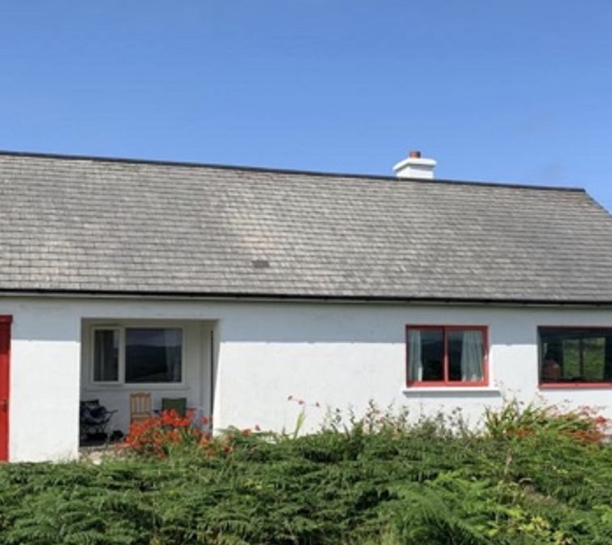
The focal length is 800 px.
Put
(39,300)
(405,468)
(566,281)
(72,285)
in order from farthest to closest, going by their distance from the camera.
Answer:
1. (566,281)
2. (405,468)
3. (72,285)
4. (39,300)

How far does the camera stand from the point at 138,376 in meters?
14.9

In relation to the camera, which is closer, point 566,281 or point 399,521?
point 399,521

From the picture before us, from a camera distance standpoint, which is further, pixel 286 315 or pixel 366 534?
pixel 286 315

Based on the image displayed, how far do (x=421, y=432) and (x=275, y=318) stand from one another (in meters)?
6.10

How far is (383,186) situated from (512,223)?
2751 millimetres

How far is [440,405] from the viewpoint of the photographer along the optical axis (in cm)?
1469

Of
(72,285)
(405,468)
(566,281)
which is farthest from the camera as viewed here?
(566,281)

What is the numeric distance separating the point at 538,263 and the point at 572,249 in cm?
127

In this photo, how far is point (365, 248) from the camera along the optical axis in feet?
45.2

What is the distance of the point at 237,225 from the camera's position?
11.9 m

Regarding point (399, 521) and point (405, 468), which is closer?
point (399, 521)

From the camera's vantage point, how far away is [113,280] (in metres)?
5.27

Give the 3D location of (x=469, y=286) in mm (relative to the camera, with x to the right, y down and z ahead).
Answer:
(2904, 257, 13993)

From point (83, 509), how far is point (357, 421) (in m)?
8.65

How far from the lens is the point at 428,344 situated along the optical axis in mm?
14873

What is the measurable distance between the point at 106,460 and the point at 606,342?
11964 mm

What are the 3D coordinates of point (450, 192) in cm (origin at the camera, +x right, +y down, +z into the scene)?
(288, -158, 1584)

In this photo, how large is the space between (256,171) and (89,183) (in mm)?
9103

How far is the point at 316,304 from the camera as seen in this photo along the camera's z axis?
13439mm

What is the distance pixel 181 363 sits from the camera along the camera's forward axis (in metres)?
15.1

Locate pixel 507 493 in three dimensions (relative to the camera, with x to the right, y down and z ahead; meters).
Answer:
(1.35, 1.48, 5.18)

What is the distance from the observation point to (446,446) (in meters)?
6.57
